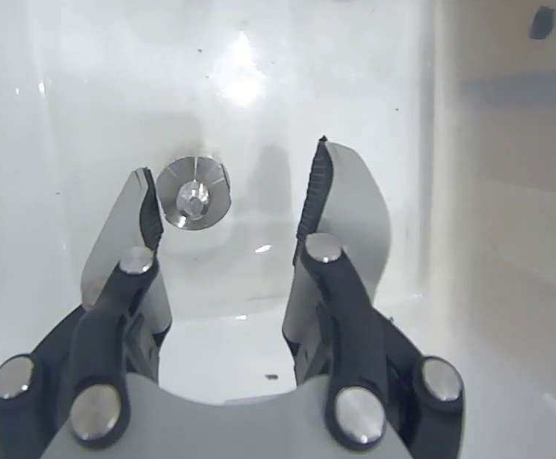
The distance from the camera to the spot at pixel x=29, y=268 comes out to 15.1 cm.
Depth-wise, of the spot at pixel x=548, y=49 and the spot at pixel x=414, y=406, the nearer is the spot at pixel x=414, y=406.
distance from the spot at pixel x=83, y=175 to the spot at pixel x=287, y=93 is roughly 9.6 cm
